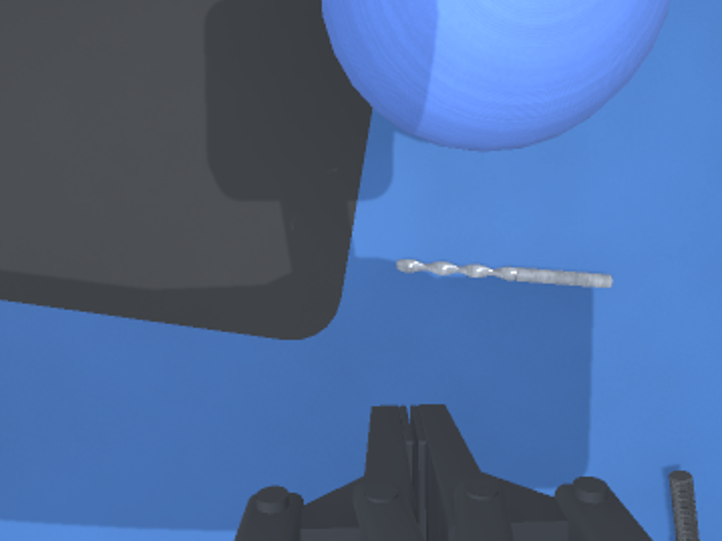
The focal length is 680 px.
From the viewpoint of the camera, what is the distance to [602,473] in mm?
192

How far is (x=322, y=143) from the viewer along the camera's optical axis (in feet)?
0.556

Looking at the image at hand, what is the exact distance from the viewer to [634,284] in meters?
0.182

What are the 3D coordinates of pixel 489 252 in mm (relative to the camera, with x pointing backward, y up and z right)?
(-178, 5, 33)

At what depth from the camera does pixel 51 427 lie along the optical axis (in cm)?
17.9

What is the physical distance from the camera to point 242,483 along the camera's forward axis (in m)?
0.185

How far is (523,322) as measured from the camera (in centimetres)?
18.2

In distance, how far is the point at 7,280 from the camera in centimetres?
17.0

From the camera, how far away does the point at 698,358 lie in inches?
7.39

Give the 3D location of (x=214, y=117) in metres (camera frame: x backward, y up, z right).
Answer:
(-0.166, 0.038, -0.036)
